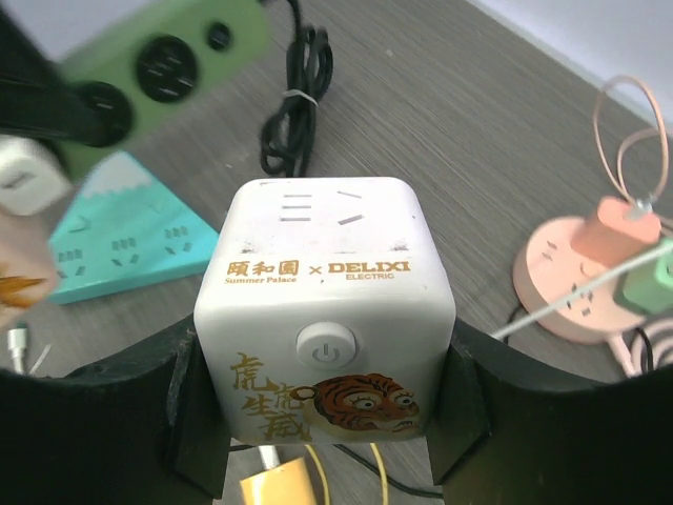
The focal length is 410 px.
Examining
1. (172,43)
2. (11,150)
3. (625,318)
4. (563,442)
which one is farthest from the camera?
(625,318)

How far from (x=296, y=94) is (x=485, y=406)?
34.1cm

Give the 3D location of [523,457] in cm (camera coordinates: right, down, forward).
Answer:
(2.8, 3.1, 6.2)

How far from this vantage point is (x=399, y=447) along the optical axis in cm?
29.2

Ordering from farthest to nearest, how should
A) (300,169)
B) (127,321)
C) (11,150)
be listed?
(300,169)
(127,321)
(11,150)

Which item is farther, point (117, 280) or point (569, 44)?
point (569, 44)

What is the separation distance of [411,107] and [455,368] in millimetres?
397

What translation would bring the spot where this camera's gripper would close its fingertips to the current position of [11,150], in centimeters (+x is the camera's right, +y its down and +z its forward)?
(-14.7, -6.4, 3.7)

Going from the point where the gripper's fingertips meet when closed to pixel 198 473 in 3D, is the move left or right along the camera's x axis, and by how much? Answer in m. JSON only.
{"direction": "left", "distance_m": 0.030}

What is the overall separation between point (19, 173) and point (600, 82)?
0.546 m

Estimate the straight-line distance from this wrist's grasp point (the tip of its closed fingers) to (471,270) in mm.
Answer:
237

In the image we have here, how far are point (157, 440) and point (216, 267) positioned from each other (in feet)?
0.116

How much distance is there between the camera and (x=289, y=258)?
0.092 metres

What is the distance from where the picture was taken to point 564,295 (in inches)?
12.23

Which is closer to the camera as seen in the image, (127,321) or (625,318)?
(625,318)

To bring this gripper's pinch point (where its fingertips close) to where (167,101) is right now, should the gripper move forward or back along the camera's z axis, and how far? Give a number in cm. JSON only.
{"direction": "forward", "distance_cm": 8.8}

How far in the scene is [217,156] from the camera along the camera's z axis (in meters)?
0.412

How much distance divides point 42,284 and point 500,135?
0.410 m

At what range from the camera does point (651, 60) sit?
0.425m

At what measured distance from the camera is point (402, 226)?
102 millimetres

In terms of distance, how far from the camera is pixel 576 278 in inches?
12.50

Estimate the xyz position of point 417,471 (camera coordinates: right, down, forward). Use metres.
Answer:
(0.056, 0.153, 0.285)

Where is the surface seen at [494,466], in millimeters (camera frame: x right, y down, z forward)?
(28, 38, 72)

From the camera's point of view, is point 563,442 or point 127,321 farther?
point 127,321

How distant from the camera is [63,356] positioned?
32.0 cm

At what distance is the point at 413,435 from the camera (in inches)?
4.22

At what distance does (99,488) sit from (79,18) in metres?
0.620
